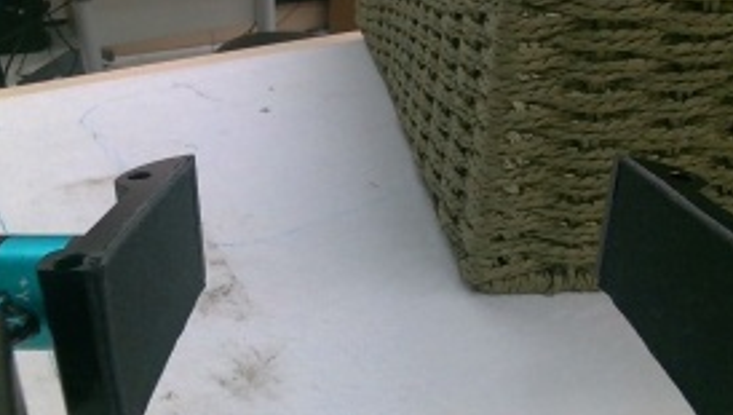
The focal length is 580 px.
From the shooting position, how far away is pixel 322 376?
173mm

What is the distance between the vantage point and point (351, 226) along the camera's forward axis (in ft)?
0.780

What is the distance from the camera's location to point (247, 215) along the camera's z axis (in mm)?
242

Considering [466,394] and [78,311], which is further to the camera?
[466,394]

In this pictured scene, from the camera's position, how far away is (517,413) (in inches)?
6.50

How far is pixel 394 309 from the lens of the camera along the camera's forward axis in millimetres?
198

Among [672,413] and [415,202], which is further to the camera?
[415,202]

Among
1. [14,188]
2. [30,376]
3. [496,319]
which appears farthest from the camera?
[14,188]

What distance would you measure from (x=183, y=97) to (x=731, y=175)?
0.280 metres

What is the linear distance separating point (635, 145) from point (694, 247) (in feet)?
0.368

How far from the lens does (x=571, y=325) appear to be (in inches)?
7.70

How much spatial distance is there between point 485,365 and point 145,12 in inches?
71.96

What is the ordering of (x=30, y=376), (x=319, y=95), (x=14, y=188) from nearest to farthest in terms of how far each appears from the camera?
(x=30, y=376), (x=14, y=188), (x=319, y=95)

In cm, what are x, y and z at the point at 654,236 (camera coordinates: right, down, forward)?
(4.6, 0.5, 9.5)

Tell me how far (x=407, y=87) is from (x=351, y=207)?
8.5 cm

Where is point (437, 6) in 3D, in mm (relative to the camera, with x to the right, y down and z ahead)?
(28, -81, 232)

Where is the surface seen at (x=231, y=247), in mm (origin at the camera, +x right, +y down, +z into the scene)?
(-52, 15, 223)

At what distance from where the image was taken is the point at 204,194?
0.255m

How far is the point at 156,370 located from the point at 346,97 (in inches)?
11.23

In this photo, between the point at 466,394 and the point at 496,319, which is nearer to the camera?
the point at 466,394

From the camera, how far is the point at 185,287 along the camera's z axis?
97 mm

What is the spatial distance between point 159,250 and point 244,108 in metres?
0.261

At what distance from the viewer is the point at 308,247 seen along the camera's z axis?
22.5cm
